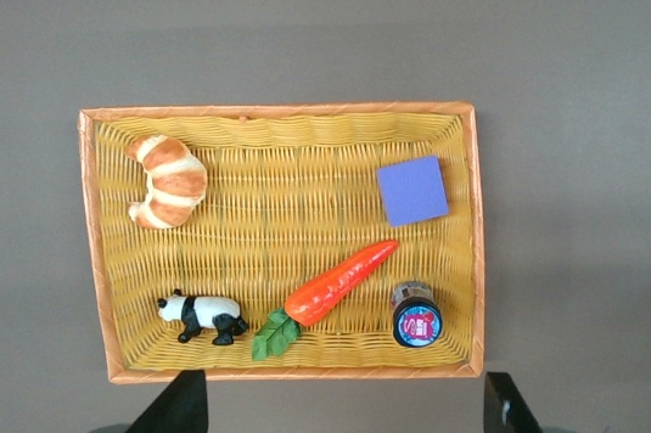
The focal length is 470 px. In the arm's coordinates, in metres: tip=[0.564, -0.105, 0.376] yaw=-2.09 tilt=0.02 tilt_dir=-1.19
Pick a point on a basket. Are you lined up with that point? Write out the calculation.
Basket: at (291, 204)
Spot straight below the gripper: (361, 256)
Error right in the picture ≈ -0.078 m
Error up in the picture ≈ 0.057 m
Picture right, in the arm's axes = (cos(yaw), sin(yaw)) = (cos(-2.09), sin(-2.09)) = (-0.496, -0.868)
Picture up, in the arm's axes = (-sin(yaw), cos(yaw)) = (0.868, -0.496)
Move = error right * picture right + error up * picture up = -0.078 * (-0.496, -0.868) + 0.057 * (0.868, -0.496) = (0.088, 0.039) m
Goal = tip + move = (0.564, -0.105) + (0.088, 0.039) = (0.652, -0.066) m
Length of the move = sqrt(0.088^2 + 0.039^2) = 0.096 m
Lined up (within 0.02 m)? 0.096 >= 0.02, so no
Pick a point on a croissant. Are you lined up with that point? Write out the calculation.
Croissant: at (174, 170)
Spot straight below the gripper: (361, 256)
Error right in the picture ≈ -0.189 m
Error up in the picture ≈ 0.096 m
Picture right, in the arm's axes = (cos(yaw), sin(yaw)) = (cos(-2.09), sin(-2.09)) = (-0.496, -0.868)
Picture up, in the arm's axes = (-sin(yaw), cos(yaw)) = (0.868, -0.496)
Move = error right * picture right + error up * picture up = -0.189 * (-0.496, -0.868) + 0.096 * (0.868, -0.496) = (0.177, 0.116) m
Goal = tip + move = (0.564, -0.105) + (0.177, 0.116) = (0.741, 0.011) m
Length of the move = sqrt(0.177^2 + 0.116^2) = 0.212 m
Lined up (within 0.02 m)? 0.212 >= 0.02, so no
